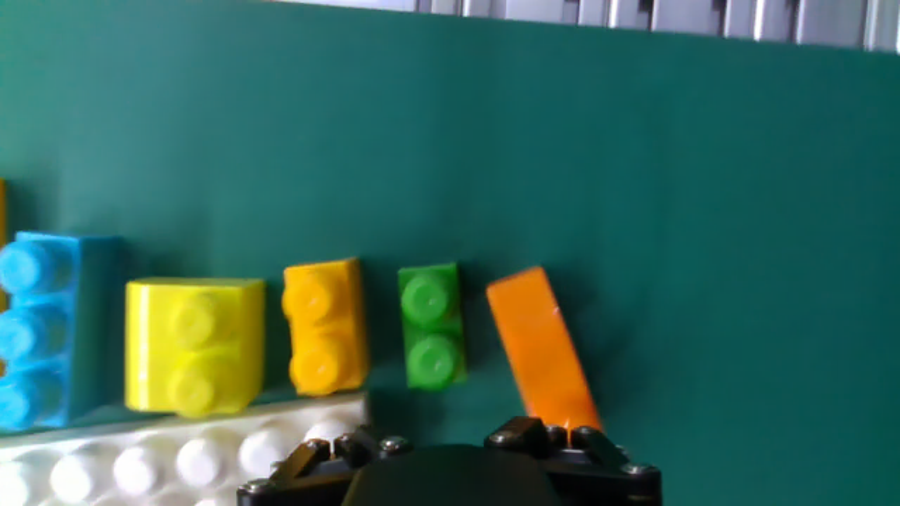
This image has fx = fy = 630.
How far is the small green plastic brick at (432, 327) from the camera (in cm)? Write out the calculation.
Actual size: about 3.1 cm
Opposite edges: (404, 330), (461, 325)
Size in pixels = sqrt((461 - 404)^2 + (330 - 325)^2) = 57 px
Distance = focal length * actual size / size in pixels = 630 * 3.1 / 57 = 34.3 cm
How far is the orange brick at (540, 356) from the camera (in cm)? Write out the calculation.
Actual size: about 3.3 cm
Opposite edges: (512, 367), (573, 345)
Size in pixels = sqrt((573 - 512)^2 + (367 - 345)^2) = 65 px
Distance = focal length * actual size / size in pixels = 630 * 3.3 / 65 = 32.0 cm
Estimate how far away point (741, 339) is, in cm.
35.9
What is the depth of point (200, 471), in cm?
32.2
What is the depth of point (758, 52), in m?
0.347
